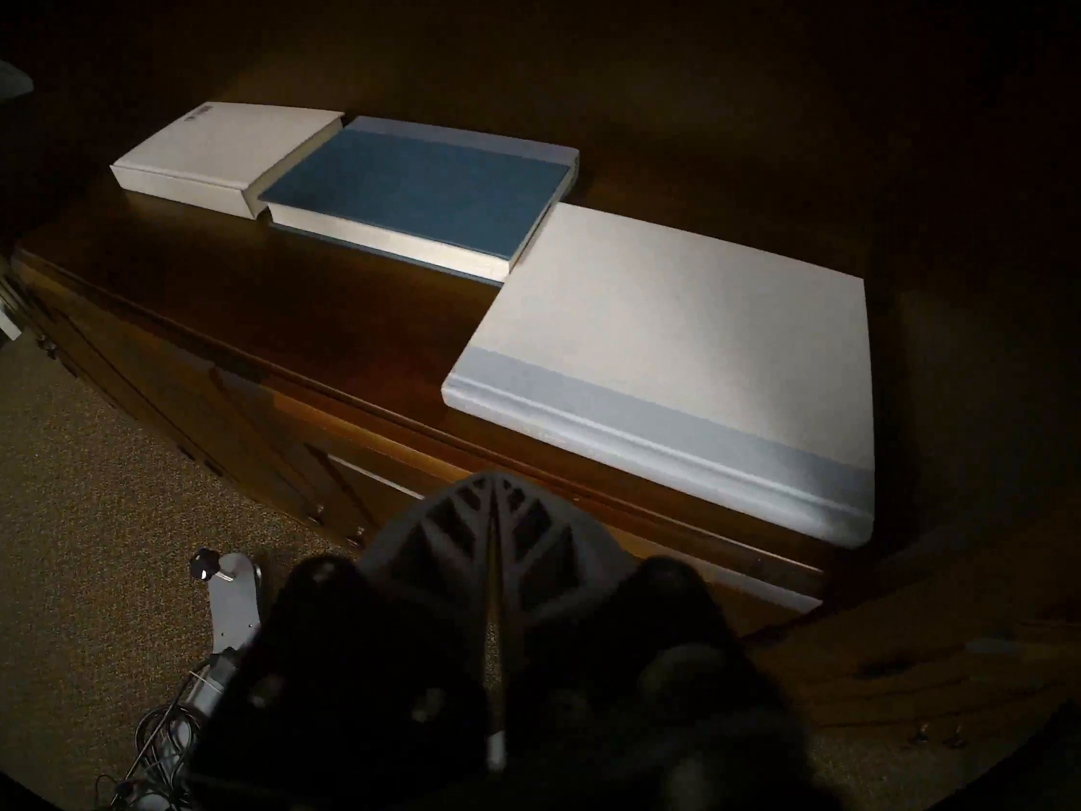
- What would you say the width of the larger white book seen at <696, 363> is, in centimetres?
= 23.8
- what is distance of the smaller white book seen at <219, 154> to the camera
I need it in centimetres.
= 44.7
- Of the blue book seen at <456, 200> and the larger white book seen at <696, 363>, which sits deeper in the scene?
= blue book
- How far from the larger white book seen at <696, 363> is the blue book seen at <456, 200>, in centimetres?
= 21.9
